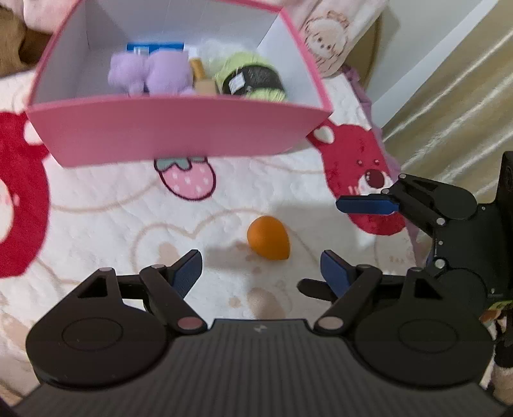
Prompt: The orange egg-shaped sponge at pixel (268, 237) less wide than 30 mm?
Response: no

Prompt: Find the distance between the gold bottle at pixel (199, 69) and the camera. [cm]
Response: The gold bottle at pixel (199, 69) sits about 27.5 cm away.

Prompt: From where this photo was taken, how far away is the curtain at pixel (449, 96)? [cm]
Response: The camera is 45.9 cm from the curtain at pixel (449, 96).

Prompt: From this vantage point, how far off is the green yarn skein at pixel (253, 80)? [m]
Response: That's 0.250 m.

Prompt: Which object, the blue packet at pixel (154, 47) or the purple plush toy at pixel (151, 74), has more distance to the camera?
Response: The blue packet lies farther out.

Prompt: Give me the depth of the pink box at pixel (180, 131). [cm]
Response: Roughly 20.6 cm.

